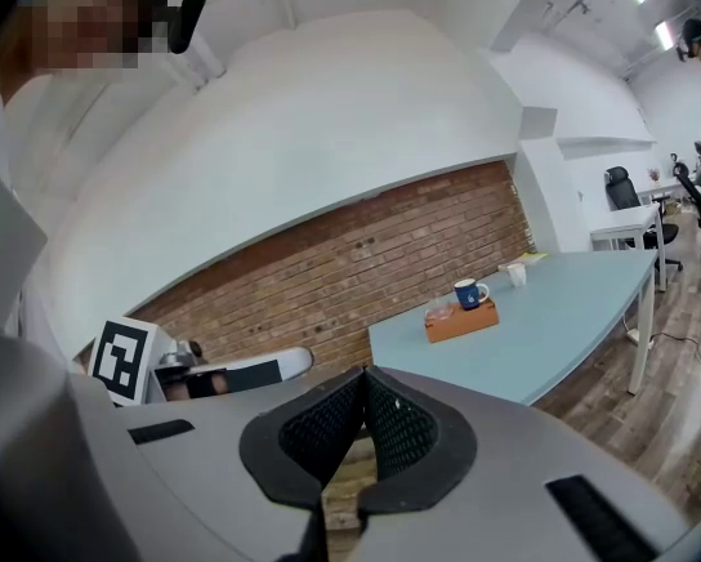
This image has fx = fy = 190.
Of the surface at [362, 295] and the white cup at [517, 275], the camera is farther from the surface at [362, 295].
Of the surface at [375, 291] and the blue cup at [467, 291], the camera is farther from the surface at [375, 291].
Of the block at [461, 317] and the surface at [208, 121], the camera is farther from the surface at [208, 121].
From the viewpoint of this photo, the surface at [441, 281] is 41 inches away.
